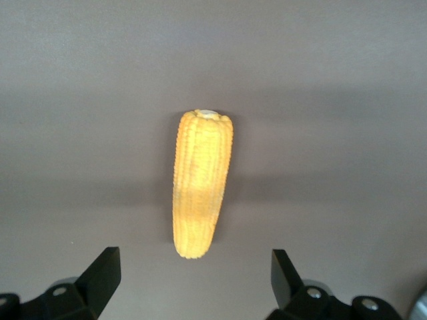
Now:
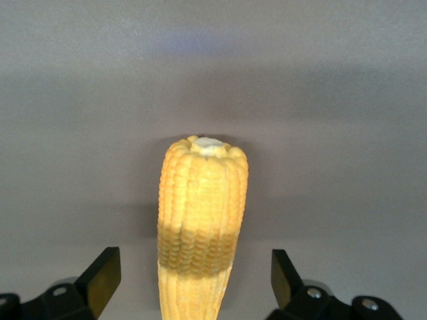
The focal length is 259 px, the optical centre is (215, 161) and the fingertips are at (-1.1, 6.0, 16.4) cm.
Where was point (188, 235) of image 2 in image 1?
[195, 168]
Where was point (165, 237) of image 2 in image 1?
[180, 172]
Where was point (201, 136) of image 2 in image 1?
[203, 109]
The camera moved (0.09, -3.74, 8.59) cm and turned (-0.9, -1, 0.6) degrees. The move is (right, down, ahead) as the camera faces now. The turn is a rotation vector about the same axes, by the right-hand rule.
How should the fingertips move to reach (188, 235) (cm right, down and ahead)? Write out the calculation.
Same point in image 1: (195, 168)
Lens distortion: small
With the camera's turn undone = (195, 168) rotated by (0.9, 1, -0.6) degrees = (200, 164)
Shift in y = 164 - 235 = -71 px
Pixels from centre = 164 - 161 = 3 px
Depth = (focal length * move down - pixels from centre * move ahead) / shift = (259 * (-3.74) - 3 * 8.59) / (-71) = (-968.66 - 25.77) / (-71) = -994.43 / (-71) = 14.0 cm
Right of the camera = (x - centre x) * depth / focal length = (188 - 215) * 14.0 / 259 = -1.5 cm
Down from the camera = (y - centre y) * depth / focal length = (235 - 161) * 14.0 / 259 = 4.0 cm
Offset = (right, down, depth) - fingertips = (-1.5, 4.0, 14.0) - (-1.1, 6.0, 16.4) = (-0.4, -2.0, -2.4) cm
Between the fingers? no
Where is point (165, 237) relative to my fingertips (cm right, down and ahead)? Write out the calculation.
Same point in image 1: (180, 172)
Lens distortion: small
With the camera's turn undone = (180, 172) rotated by (0.9, 1, -0.6) degrees = (185, 168)
Shift in y = 168 - 237 = -69 px
Pixels from centre = 168 - 161 = 7 px
Depth = (focal length * move down - pixels from centre * move ahead) / shift = (259 * (-3.74) - 7 * 8.59) / (-69) = (-968.66 - 60.13) / (-69) = -1028.79 / (-69) = 14.9 cm
Right of the camera = (x - centre x) * depth / focal length = (165 - 215) * 14.9 / 259 = -2.9 cm
Down from the camera = (y - centre y) * depth / focal length = (237 - 161) * 14.9 / 259 = 4.4 cm
Offset = (right, down, depth) - fingertips = (-2.9, 4.4, 14.9) - (-1.1, 6.0, 16.4) = (-1.8, -1.6, -1.5) cm
Between the fingers? maybe
